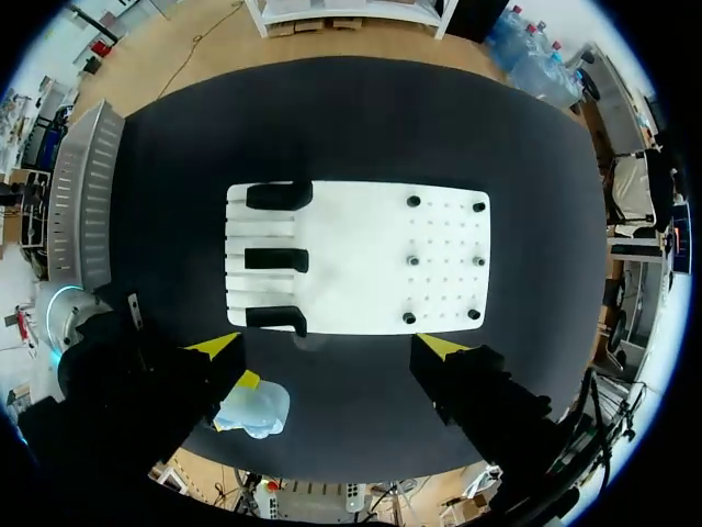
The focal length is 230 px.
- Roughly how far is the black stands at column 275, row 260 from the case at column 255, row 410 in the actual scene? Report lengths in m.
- Looks like 0.139 metres.
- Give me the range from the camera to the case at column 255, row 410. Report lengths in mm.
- I'd estimate 94 millimetres.
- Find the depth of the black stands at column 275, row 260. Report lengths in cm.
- Somewhere near 21.1 centimetres.
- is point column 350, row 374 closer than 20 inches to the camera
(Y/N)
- Y
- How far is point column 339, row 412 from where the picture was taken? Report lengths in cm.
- Looks like 24.7 centimetres.
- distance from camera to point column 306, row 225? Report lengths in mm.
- About 229 millimetres.
